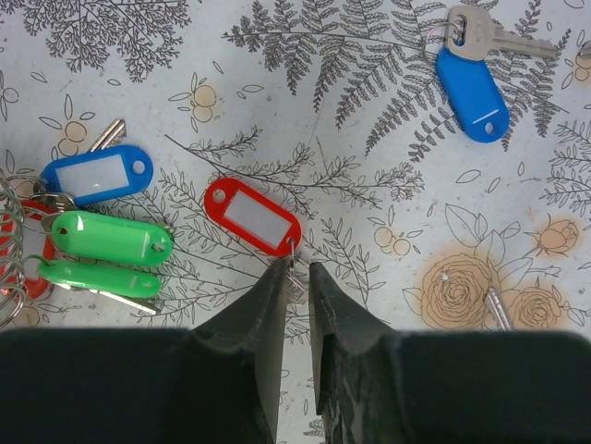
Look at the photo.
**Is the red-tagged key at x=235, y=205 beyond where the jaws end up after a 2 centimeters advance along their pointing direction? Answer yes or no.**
yes

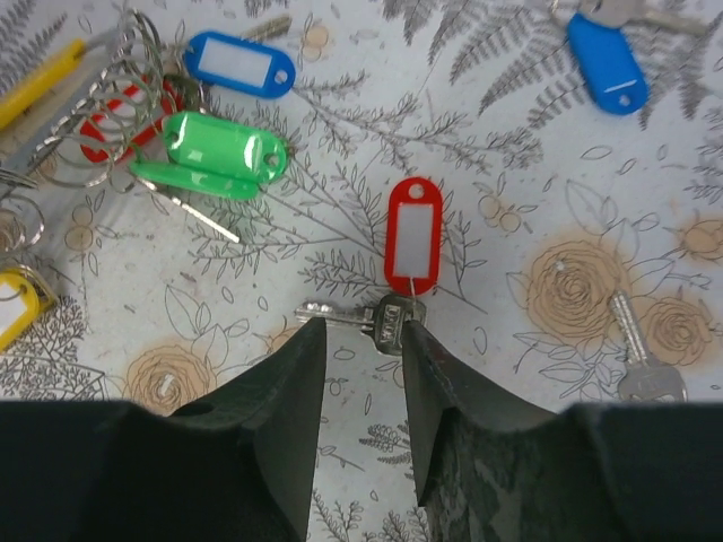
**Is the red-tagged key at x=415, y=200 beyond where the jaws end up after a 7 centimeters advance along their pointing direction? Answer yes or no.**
no

